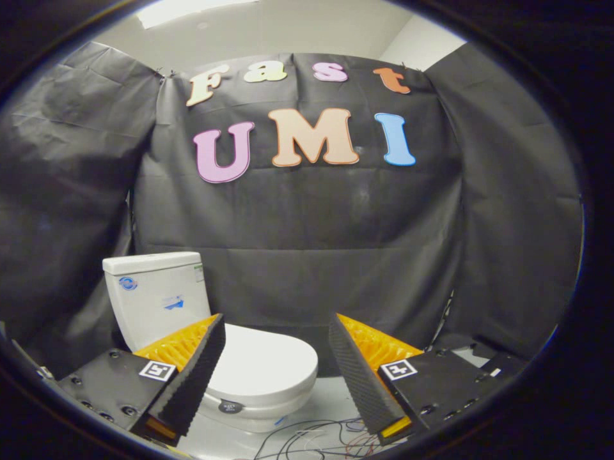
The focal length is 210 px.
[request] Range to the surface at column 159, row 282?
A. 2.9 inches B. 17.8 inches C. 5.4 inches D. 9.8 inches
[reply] B. 17.8 inches
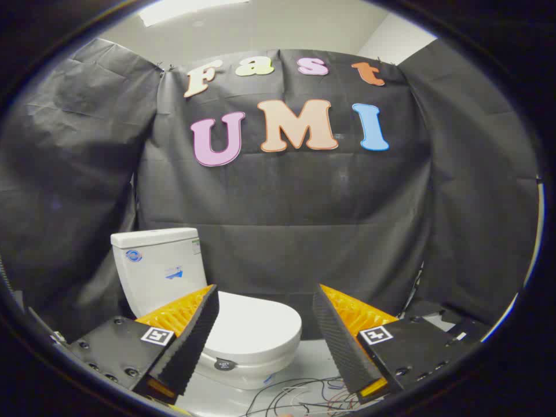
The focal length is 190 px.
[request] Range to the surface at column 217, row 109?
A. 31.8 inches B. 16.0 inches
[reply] A. 31.8 inches
